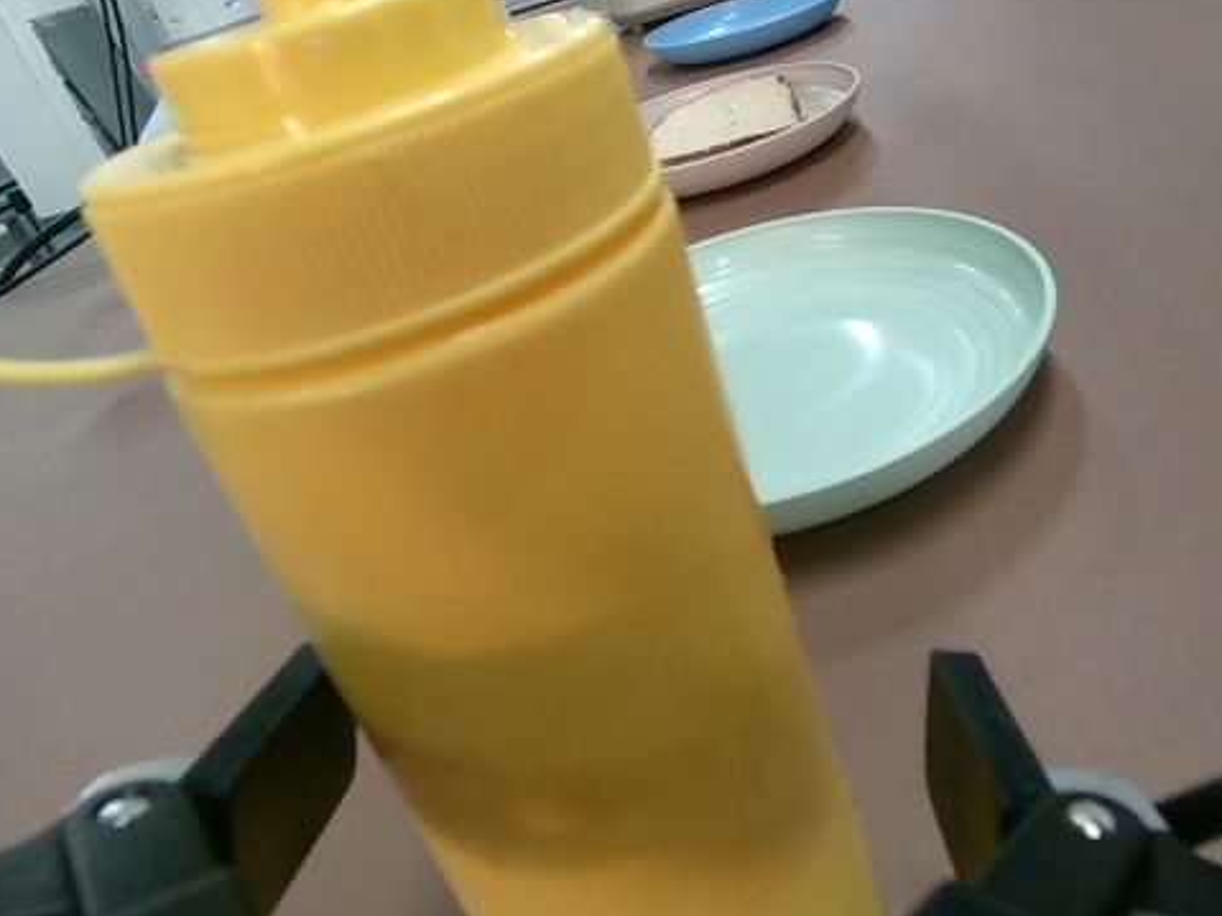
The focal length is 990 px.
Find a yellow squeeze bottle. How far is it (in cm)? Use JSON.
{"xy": [399, 256], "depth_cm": 8.7}
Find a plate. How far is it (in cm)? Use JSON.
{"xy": [881, 332], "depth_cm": 36.1}
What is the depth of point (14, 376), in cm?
60.9
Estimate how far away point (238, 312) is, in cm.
8.8
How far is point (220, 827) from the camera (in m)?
0.112
